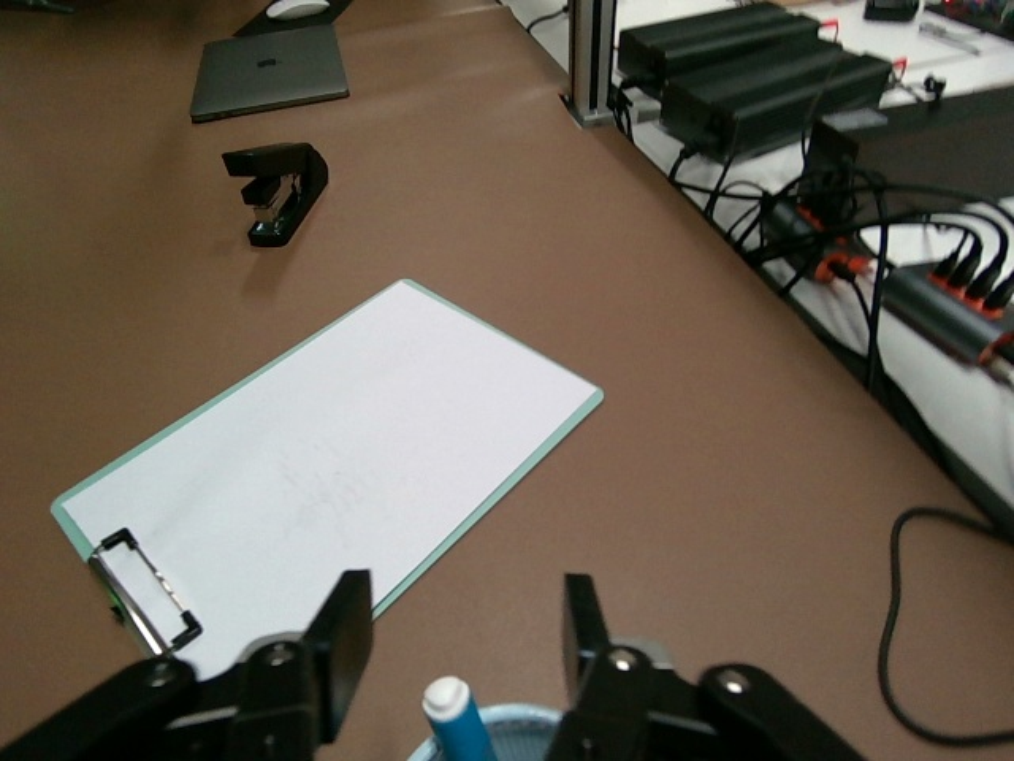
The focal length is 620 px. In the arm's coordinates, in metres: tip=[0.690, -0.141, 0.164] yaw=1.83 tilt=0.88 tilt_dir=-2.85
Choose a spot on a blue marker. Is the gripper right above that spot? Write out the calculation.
Blue marker: at (461, 725)
Going straight down, the gripper lands at: (505, 758)
Offset right in the picture ≈ -0.002 m
Offset up in the picture ≈ -0.028 m (measured in the arm's xy plane; from this camera angle, the point appears above the landing spot)
Picture right, in the arm's axes = (cos(yaw), sin(yaw)) = (cos(1.83), sin(1.83)) = (-0.256, 0.967)
Picture up, in the arm's axes = (-sin(yaw), cos(yaw)) = (-0.967, -0.256)
Move = offset right × picture right + offset up × picture up = -0.002 × (-0.256, 0.967) + (-0.028) × (-0.967, -0.256) = (0.028, 0.005) m
Target = tip + move = (0.690, -0.141) + (0.028, 0.005) = (0.718, -0.136) m
Distance to move = √(0.028² + 0.005²) = 0.028 m
Lined up (within 0.02 m)? 0.028 ≥ 0.02, so no
